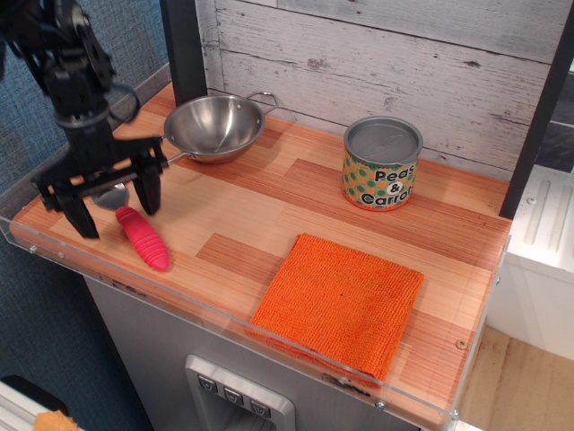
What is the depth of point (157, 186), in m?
0.454
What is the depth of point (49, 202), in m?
0.421
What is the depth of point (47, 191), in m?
0.417
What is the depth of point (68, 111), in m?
0.385
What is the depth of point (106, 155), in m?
0.416
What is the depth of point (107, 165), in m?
0.420
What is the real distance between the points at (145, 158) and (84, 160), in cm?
5.1
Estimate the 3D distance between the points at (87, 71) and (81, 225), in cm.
12.8
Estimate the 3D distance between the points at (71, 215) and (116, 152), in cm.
6.2
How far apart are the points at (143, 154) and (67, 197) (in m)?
0.068
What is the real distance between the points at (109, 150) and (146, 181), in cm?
4.3
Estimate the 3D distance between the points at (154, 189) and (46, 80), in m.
0.123
